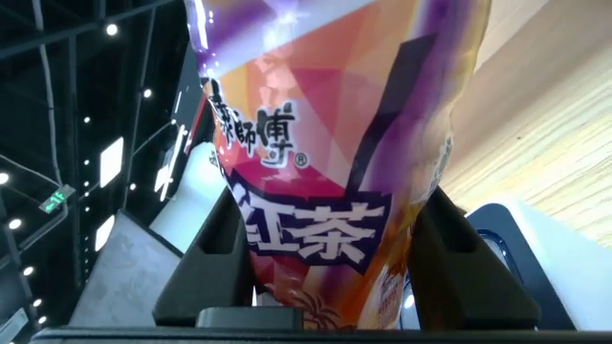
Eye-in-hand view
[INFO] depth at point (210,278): 72mm
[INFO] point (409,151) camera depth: 64mm
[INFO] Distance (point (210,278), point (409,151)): 53mm
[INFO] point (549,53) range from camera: 268mm
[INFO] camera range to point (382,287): 85mm
